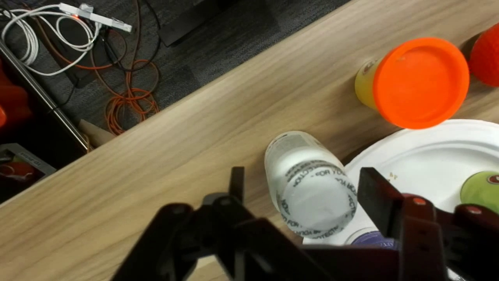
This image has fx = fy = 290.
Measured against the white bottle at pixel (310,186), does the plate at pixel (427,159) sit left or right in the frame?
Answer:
right
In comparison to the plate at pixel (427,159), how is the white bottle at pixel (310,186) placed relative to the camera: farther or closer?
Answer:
closer
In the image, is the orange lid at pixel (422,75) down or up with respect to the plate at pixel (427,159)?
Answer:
up
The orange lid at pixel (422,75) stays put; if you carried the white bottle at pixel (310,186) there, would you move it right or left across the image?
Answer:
right
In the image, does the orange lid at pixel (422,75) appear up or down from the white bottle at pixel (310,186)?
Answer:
up
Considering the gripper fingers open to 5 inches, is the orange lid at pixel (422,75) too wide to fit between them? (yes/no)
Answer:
No
